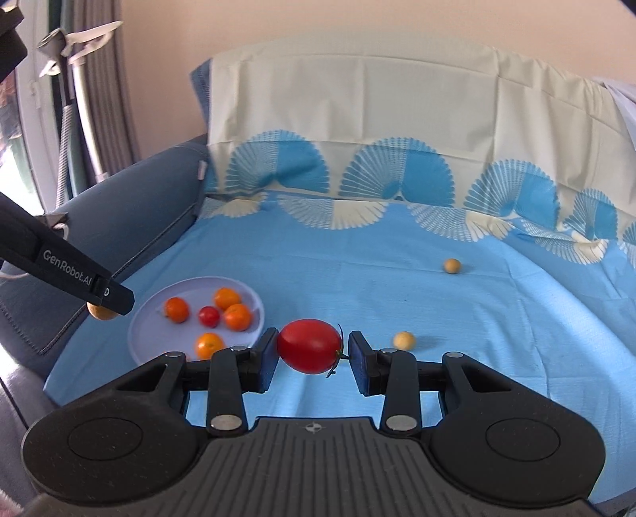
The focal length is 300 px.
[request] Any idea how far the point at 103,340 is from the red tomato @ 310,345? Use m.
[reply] In the real scene, the point at 103,340 and the red tomato @ 310,345 are separated by 0.388 m, point to point.
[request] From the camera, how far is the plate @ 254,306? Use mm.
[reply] The plate @ 254,306 has a depth from the camera of 400 mm.
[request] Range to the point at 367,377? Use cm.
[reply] The distance from the camera to the point at 367,377 is 9.2 cm.
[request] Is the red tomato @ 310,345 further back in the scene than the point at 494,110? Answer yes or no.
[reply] No
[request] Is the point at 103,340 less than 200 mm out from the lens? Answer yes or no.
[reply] No
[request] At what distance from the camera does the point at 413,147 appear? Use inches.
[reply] In this image, the depth of the point at 413,147 is roughly 23.4 in.
